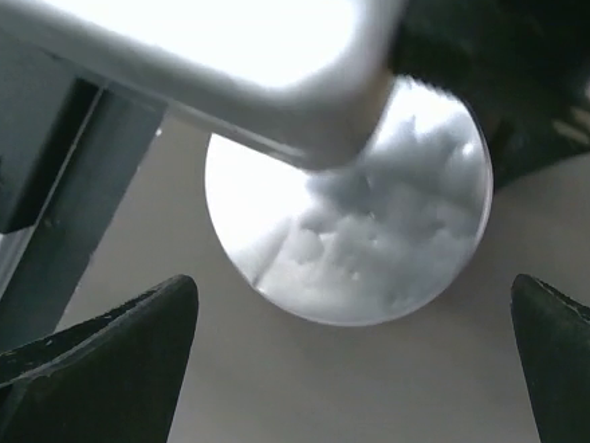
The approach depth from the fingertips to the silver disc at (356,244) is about 1 centimeter.
